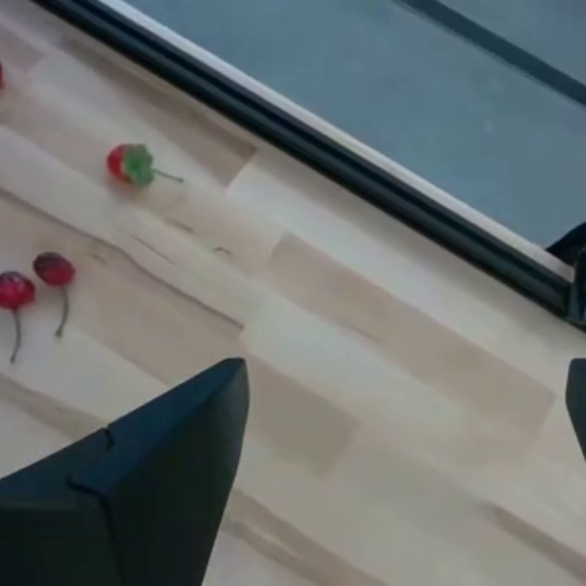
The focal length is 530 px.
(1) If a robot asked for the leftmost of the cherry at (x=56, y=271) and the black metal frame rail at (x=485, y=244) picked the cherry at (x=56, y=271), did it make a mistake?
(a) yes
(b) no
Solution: (b) no
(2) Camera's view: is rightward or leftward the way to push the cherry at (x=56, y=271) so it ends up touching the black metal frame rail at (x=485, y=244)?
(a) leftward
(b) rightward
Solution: (b) rightward
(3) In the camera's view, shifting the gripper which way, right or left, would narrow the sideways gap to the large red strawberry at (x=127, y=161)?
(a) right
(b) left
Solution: (b) left
